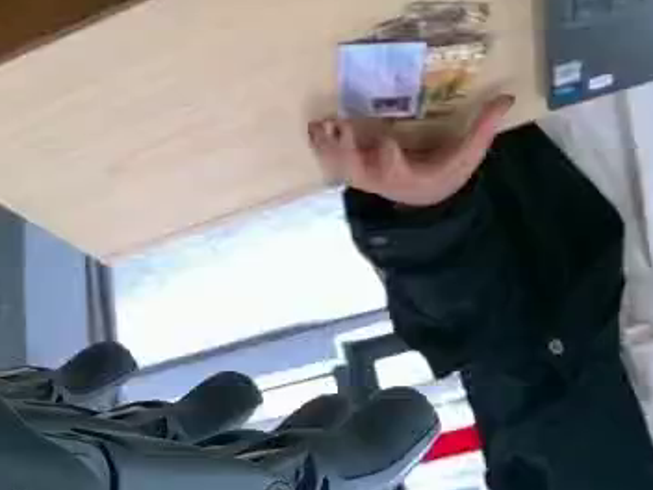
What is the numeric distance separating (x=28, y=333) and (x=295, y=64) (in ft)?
3.25

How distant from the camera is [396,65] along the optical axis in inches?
20.96

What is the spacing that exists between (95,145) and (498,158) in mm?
478

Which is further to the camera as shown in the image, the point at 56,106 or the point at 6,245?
the point at 6,245

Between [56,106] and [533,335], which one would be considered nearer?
[56,106]

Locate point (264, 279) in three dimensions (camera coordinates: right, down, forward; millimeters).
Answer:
(-244, 129, 3058)

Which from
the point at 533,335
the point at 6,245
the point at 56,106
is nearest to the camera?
the point at 56,106

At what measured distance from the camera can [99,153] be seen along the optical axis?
0.55 metres

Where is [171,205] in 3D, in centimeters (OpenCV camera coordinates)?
(-12.8, -3.3, 64.9)

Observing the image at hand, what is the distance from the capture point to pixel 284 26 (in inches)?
18.66

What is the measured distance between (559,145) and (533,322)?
0.19 metres

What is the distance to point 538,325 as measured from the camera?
0.85 metres

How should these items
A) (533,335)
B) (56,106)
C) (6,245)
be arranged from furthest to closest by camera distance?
(6,245), (533,335), (56,106)

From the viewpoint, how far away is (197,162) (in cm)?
59.6

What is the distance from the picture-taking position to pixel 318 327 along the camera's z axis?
147.76 inches

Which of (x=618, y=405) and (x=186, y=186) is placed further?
(x=618, y=405)

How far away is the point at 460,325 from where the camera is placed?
0.83 metres

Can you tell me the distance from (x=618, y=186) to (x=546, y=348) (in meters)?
0.18

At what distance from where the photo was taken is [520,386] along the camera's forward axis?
2.887 feet

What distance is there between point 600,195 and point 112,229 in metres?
0.52

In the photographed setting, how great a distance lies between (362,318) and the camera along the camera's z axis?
3.72 metres

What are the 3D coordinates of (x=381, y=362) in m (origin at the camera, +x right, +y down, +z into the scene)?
(0.241, 0.548, 3.844)

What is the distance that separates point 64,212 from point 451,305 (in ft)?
1.24
